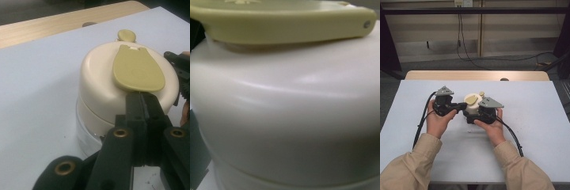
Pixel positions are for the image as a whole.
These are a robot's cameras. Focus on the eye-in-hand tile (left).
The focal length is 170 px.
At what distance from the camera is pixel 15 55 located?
29.8cm

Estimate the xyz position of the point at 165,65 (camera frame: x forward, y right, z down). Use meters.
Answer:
(0.127, 0.055, -0.023)

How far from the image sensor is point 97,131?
0.122m

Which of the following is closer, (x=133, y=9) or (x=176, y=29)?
(x=176, y=29)

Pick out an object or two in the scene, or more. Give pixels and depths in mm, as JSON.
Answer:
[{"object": "small olive-yellow knob", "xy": [126, 35], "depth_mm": 163}]

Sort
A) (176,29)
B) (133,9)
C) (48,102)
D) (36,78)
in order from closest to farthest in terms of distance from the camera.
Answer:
(48,102)
(36,78)
(176,29)
(133,9)

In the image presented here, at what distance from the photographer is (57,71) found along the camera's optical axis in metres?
0.284

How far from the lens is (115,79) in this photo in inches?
3.73

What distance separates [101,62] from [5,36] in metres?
0.321

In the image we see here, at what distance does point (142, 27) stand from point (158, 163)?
399mm

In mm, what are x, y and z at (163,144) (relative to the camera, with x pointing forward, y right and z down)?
(68, 29, 21)

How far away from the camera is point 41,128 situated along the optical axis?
0.717 ft

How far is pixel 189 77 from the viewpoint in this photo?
15.4cm

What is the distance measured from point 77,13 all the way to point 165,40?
0.239 meters

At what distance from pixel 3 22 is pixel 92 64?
5.762 feet

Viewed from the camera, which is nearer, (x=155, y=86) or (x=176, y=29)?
(x=155, y=86)

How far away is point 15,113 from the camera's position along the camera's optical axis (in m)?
0.230

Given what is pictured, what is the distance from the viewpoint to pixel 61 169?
6.0 centimetres
